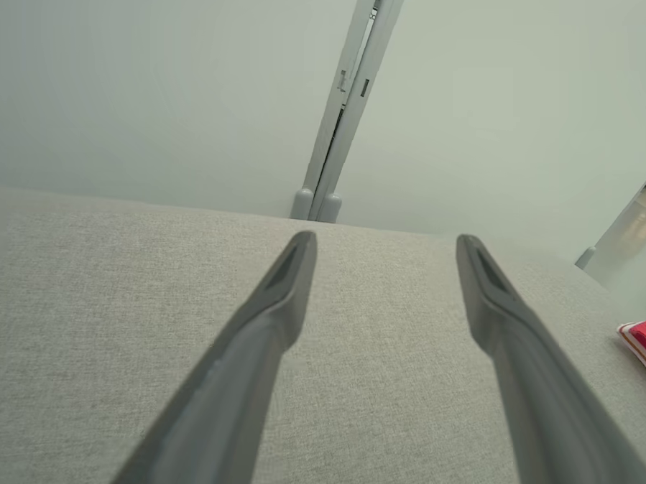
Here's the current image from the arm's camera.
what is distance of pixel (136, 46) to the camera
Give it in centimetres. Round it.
57 cm, roughly.
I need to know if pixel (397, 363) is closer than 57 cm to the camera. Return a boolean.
True
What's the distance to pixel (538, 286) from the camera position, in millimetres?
Estimated at 470 mm.
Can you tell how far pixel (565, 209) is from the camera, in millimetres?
Pixel (565, 209) sits about 965 mm away.
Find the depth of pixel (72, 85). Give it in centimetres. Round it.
59 cm.
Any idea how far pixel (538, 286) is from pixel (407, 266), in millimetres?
It comes to 220 mm.
